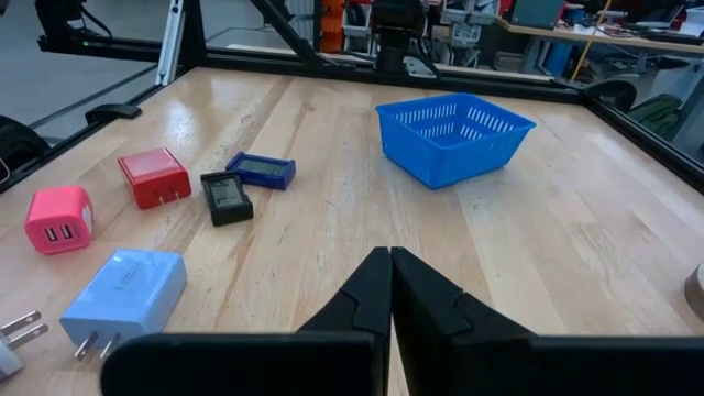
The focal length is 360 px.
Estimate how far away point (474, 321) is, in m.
0.06
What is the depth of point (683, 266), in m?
0.31
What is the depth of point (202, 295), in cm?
24.1
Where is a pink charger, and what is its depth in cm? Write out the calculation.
Pixel: (59, 215)
Opposite edges: (54, 188), (64, 251)
Apparent span = sqrt((64 - 54)^2 + (251 - 188)^2) = 64 px
Actual span: about 4.8 cm
Depth = focal length * actual span / apparent span = 360 * 4.8 / 64 = 27.0 cm
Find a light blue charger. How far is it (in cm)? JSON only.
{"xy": [121, 308], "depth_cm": 19.5}
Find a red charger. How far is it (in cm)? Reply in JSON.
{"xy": [155, 172], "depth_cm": 31.0}
